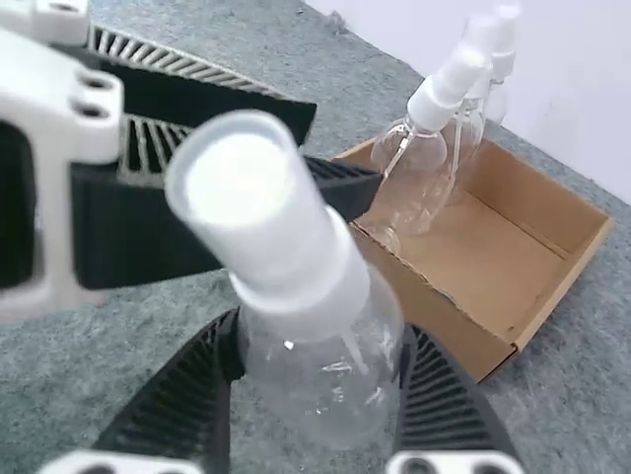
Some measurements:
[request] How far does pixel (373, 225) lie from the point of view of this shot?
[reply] Roughly 32.1 centimeters
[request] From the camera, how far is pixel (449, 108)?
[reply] Roughly 22.5 centimeters
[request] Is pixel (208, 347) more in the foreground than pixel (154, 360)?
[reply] Yep
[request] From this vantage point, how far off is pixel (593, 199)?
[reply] Roughly 43.4 centimeters
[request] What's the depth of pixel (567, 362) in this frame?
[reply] Roughly 29.3 centimeters
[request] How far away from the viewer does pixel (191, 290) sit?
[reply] Roughly 25.6 centimeters
